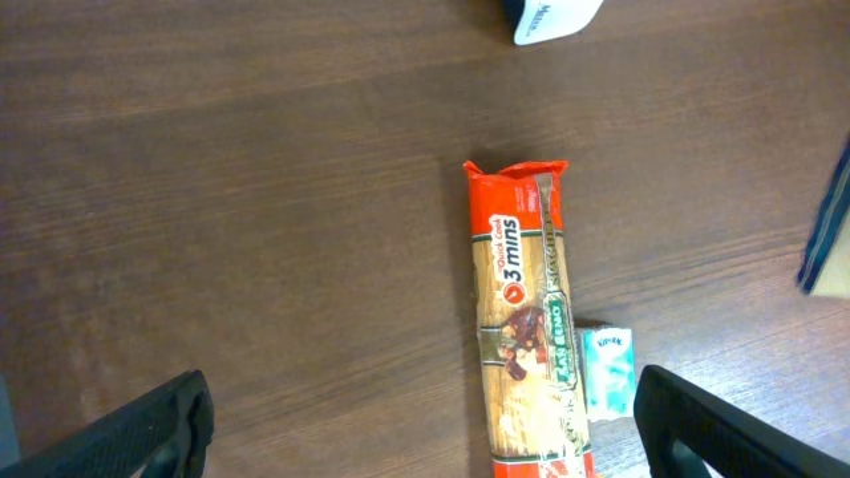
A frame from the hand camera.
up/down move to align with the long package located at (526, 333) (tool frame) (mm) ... 151 down
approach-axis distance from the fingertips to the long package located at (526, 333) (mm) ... 212
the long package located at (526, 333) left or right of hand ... right
